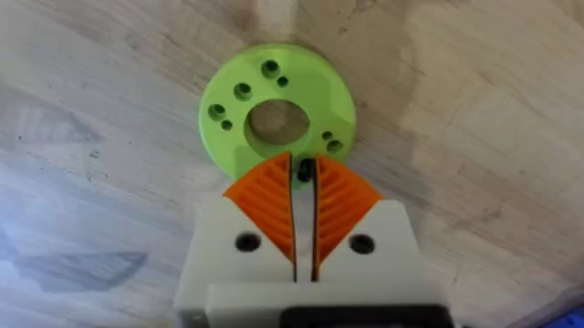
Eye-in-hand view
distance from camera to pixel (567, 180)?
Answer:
approx. 22.9 cm
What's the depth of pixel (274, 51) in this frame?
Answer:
approx. 16.9 cm
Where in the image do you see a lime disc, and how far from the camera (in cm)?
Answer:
(236, 108), 18.2 cm
